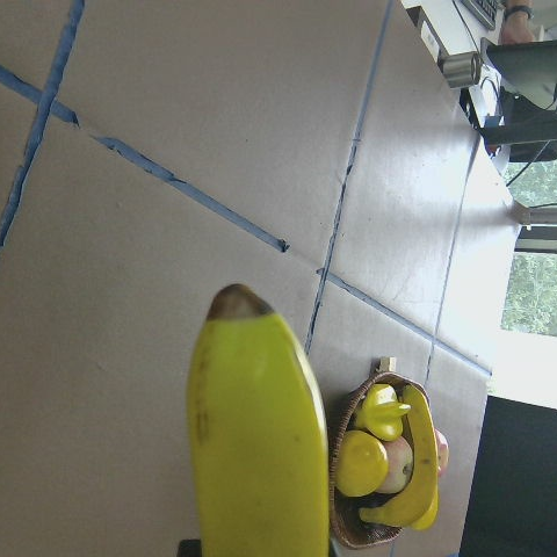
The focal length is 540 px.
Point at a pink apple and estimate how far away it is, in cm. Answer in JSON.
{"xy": [399, 453], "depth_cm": 69.0}
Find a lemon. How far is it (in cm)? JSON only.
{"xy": [363, 461], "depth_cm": 63.7}
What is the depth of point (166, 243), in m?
0.458
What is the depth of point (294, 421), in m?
0.122
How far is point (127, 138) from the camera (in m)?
0.418
